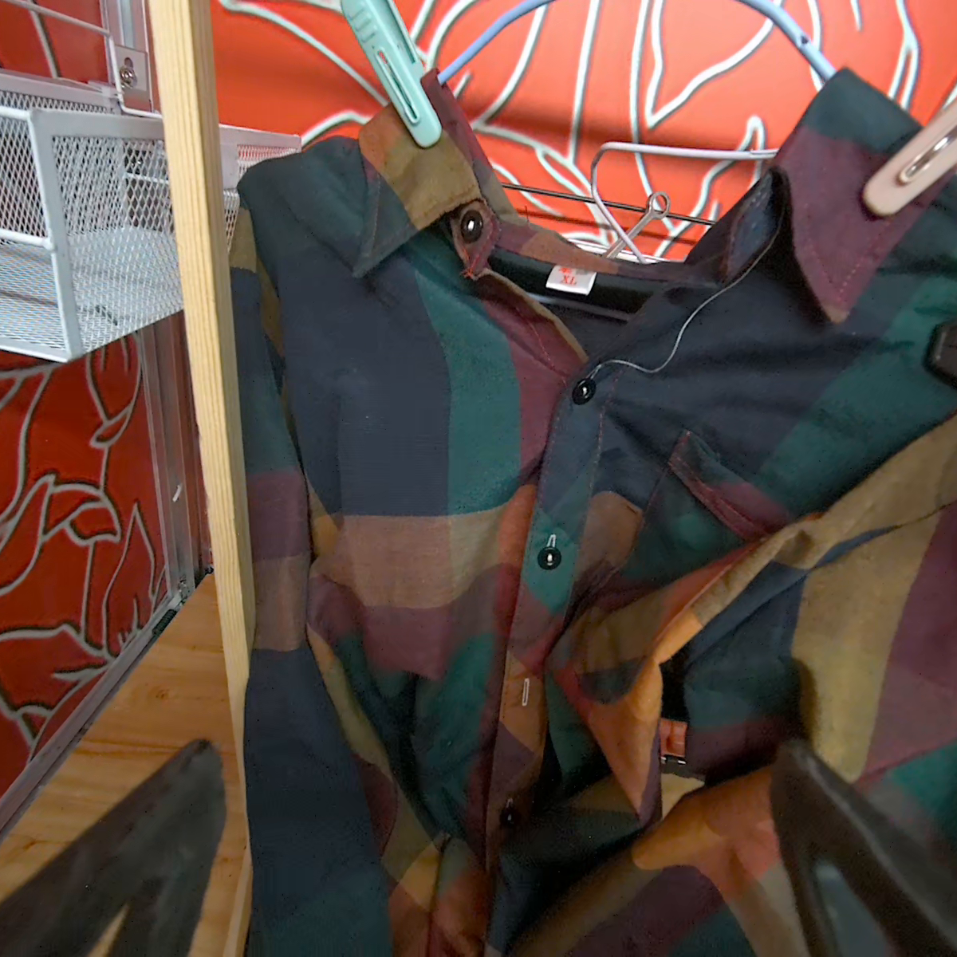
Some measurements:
I need to point straight at the pink clothespin at (927,148). How much left/right, how much up/down (centimetres)? Positive means right and up. Answer: 12.7, 9.4
How far ahead, along the approach direction, is the mint clothespin at (398,92) from the gripper fingers (centimetres)? Answer: 17.4
Move the end effector until it points at the mint clothespin at (398,92) — how far in each direction, sideways and vertical (centimetres)? Count right and up as positive. Answer: -3.8, 11.3
Q: lateral offset of the hanging plaid shirt at (431,397) from the end effector's fingertips. Use centimetres. Use signs: + is right. Answer: -3.6
What is the projected distance from the fingertips to the pink clothespin at (927,148) along the approach direction (centimetres)? Answer: 11.9
